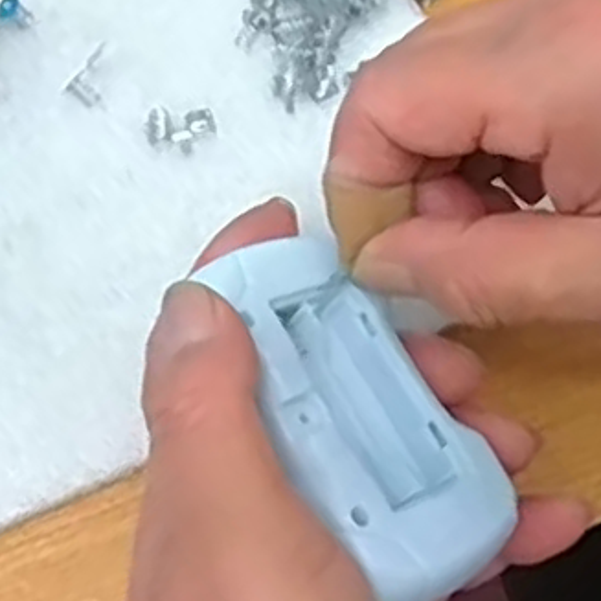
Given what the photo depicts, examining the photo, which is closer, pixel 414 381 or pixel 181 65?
pixel 414 381

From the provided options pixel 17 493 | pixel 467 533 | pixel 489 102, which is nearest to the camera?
pixel 489 102

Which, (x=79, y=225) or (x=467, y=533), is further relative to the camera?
(x=79, y=225)

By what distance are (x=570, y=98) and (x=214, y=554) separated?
10.3 centimetres

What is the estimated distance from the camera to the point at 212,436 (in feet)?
0.676

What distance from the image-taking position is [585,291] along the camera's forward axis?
0.698ft

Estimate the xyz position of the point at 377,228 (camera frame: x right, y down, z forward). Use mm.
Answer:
(17, -16, 237)

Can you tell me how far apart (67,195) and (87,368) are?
5.5 centimetres

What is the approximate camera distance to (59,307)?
0.301m

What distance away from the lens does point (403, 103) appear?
0.695 ft

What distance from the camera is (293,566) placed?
195 millimetres

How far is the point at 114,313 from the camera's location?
0.986 ft

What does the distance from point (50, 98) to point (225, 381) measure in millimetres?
151

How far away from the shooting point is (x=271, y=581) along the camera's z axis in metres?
0.192

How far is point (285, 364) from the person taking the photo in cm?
23.6

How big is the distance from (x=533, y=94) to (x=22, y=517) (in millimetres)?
169

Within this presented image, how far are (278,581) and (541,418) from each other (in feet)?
0.432

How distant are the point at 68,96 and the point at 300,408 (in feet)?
0.471

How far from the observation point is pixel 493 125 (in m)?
0.203

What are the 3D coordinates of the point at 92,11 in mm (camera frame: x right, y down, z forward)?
(-68, -94, 340)

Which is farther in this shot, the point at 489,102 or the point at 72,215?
the point at 72,215

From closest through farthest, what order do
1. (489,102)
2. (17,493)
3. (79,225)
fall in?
(489,102) < (17,493) < (79,225)

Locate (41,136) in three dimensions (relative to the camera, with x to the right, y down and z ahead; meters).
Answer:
(-0.079, -0.050, 0.322)
